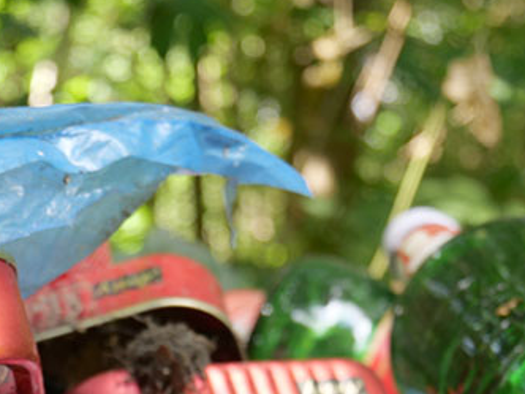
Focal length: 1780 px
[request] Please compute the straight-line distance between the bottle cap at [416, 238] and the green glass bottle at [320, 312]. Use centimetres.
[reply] Approximately 4.7 centimetres.
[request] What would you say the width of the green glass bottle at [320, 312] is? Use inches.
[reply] 2.2 inches or so.
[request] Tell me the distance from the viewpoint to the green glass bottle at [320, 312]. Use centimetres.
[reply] 67.3 centimetres, roughly.
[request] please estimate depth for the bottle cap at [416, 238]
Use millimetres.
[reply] Estimated at 653 millimetres.
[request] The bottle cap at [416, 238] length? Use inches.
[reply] close to 1.1 inches
